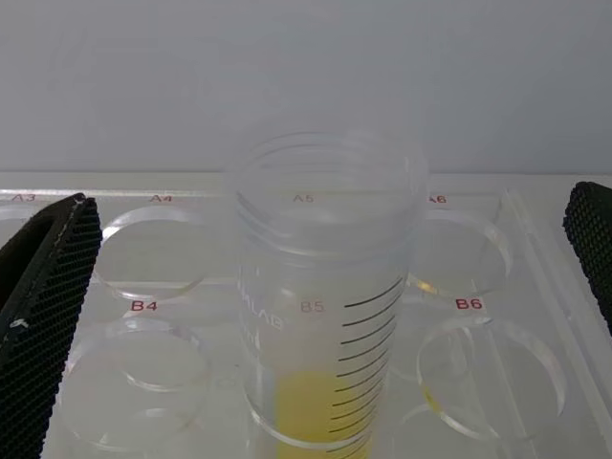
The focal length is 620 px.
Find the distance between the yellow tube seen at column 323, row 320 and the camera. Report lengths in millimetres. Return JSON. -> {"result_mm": 96}
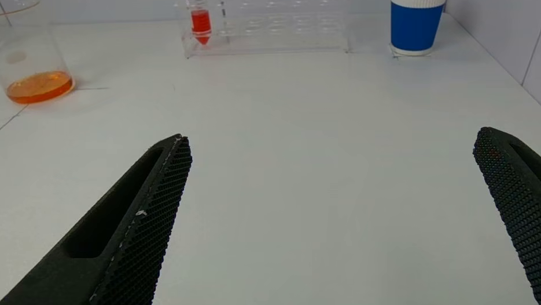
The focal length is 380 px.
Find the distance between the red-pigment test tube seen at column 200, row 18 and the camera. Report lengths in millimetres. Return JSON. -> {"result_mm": 541}
